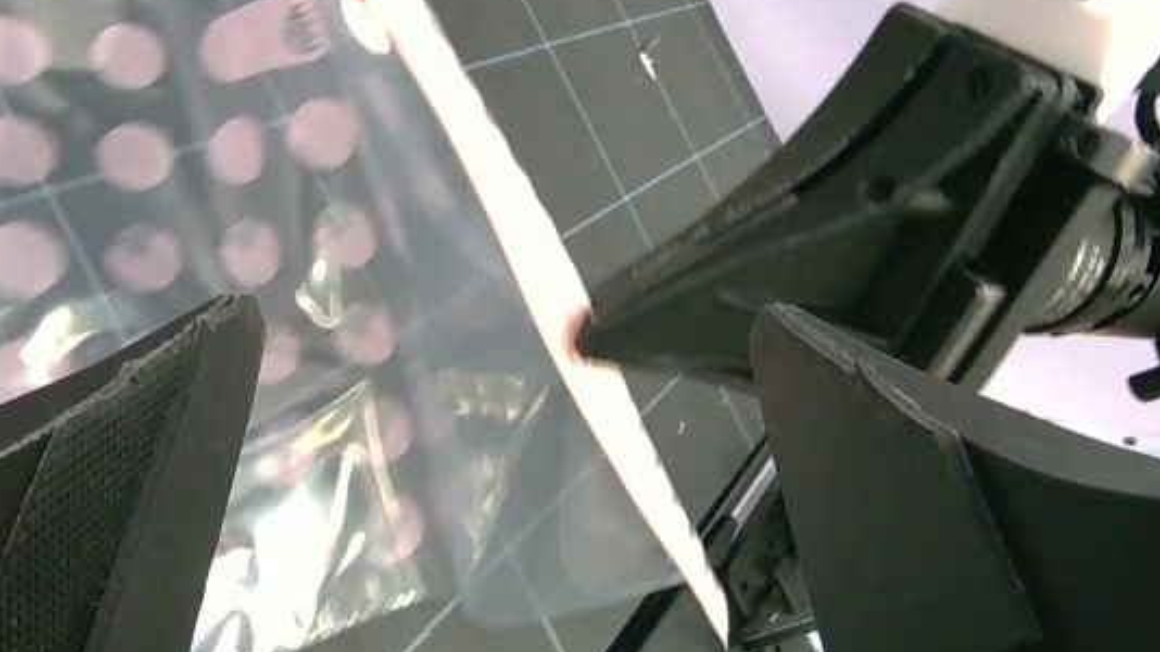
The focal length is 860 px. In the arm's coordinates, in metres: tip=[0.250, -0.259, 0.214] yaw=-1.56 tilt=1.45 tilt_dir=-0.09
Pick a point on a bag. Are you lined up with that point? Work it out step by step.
Bag: at (155, 190)
Going straight down, the gripper lands at: (108, 505)
Offset right in the image ≈ -0.011 m (measured in the arm's xy plane; from this camera angle, the point appears right of the landing spot)
Offset up in the image ≈ 0.115 m
Image right, in the arm's axes = (cos(yaw), sin(yaw)) = (cos(-1.56), sin(-1.56)) = (0.011, -1.000)
Image up, in the arm's axes = (-sin(yaw), cos(yaw)) = (1.000, 0.011)
Move = offset right × image right + offset up × image up = -0.011 × (0.011, -1.000) + 0.115 × (1.000, 0.011) = (0.115, 0.012) m
Goal = tip + move = (0.250, -0.259) + (0.115, 0.012) = (0.365, -0.247) m
Length of the move = √(0.115² + 0.012²) = 0.116 m
Lined up (within 0.02 m)? 0.116 ≥ 0.02, so no
